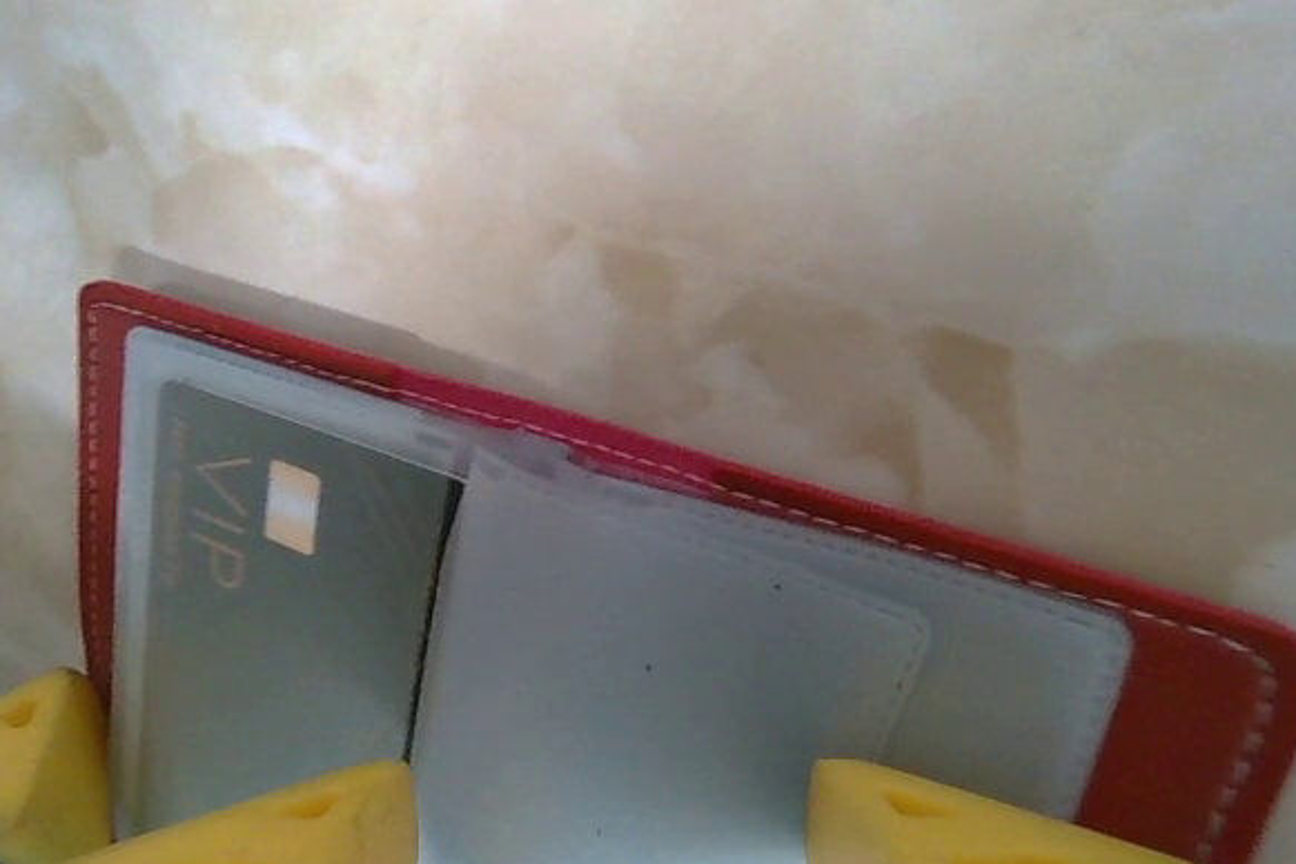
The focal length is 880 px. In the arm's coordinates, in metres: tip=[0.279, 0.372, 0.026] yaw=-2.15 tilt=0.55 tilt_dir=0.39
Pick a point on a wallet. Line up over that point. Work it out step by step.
Wallet: pixel (1208, 718)
Spot straight below the gripper: (652, 761)
Offset right in the image ≈ 0.054 m
Offset up in the image ≈ 0.014 m
Image right, in the arm's axes = (cos(yaw), sin(yaw)) = (cos(-2.15), sin(-2.15)) = (-0.547, -0.837)
Image up, in the arm's axes = (-sin(yaw), cos(yaw)) = (0.837, -0.547)
Move = offset right × image right + offset up × image up = 0.054 × (-0.547, -0.837) + 0.014 × (0.837, -0.547) = (-0.018, -0.053) m
New position = tip + move = (0.279, 0.372) + (-0.018, -0.053) = (0.261, 0.319) m
Length of the move = √((-0.018)² + (-0.053)²) = 0.056 m
Lined up to begin with (within 0.02 m)? 0.056 ≥ 0.02, so no
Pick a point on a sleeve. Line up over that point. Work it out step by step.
Sleeve: pixel (651, 666)
Spot straight below the gripper: (652, 761)
Offset right in the image ≈ 0.000 m
Offset up in the image ≈ 0.011 m
Image right, in the arm's axes = (cos(yaw), sin(yaw)) = (cos(-2.15), sin(-2.15)) = (-0.547, -0.837)
Image up, in the arm's axes = (-sin(yaw), cos(yaw)) = (0.837, -0.547)
Move = offset right × image right + offset up × image up = 0.000 × (-0.547, -0.837) + 0.011 × (0.837, -0.547) = (0.009, -0.006) m
New position = tip + move = (0.279, 0.372) + (0.009, -0.006) = (0.288, 0.366) m
Length of the move = √(0.009² + (-0.006)²) = 0.011 m
Lined up to begin with (within 0.02 m)? 0.011 < 0.02, so yes
